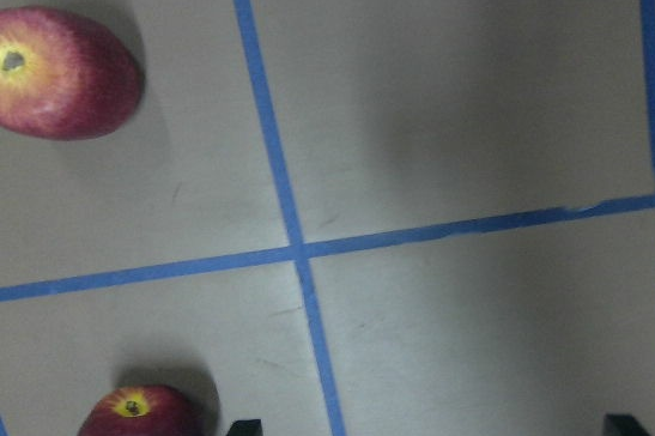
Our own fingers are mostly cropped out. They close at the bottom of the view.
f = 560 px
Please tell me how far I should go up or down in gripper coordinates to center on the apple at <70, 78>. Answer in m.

The up/down offset of the apple at <70, 78> from the tool axis, in the gripper's own frame, is 0.120 m up.

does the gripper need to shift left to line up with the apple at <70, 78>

yes

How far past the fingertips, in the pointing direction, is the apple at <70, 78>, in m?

Ignoring sideways offset, the apple at <70, 78> is ahead of the fingertips along the approach axis by 0.137 m.

